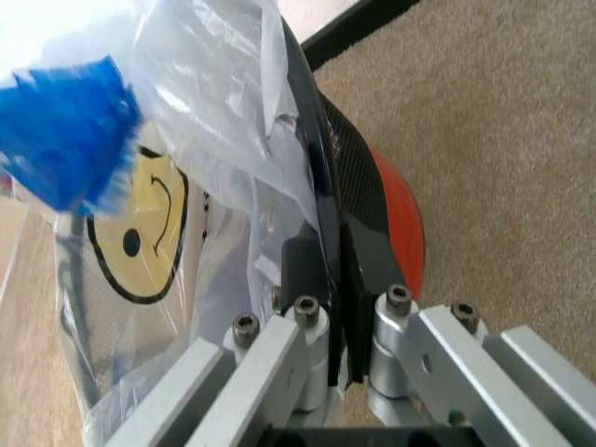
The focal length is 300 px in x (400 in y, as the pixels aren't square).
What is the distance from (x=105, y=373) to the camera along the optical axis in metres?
0.196

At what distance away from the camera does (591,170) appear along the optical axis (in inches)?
11.75

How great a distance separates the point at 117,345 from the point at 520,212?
1.286 feet

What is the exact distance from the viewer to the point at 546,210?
313mm

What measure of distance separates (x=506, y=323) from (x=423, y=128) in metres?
0.204

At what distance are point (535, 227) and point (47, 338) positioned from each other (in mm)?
1383

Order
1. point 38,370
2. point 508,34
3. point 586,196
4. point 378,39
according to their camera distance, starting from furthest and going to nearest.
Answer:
1. point 38,370
2. point 378,39
3. point 508,34
4. point 586,196

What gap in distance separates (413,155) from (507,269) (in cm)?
15.3

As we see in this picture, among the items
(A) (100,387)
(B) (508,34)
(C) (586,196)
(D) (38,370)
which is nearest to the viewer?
(A) (100,387)

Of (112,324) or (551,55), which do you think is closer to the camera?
(112,324)

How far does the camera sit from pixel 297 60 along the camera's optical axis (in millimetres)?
119

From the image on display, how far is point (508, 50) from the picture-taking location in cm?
36.1

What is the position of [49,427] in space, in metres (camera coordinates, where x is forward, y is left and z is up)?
(0.922, 0.757, -0.472)

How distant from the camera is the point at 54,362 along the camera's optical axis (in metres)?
0.986

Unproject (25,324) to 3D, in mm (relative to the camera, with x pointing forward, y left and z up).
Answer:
(1192, 1075, -301)

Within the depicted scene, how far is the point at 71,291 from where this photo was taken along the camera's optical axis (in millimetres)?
192

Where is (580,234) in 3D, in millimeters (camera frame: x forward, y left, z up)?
(293, -280, -8)

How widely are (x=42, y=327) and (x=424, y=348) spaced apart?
55.91 inches

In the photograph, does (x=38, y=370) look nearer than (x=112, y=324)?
No

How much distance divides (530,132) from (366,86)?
0.725ft

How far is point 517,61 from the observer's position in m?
0.354

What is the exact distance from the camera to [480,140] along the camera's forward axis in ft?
1.192

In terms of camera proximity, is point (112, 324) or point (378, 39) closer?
point (112, 324)
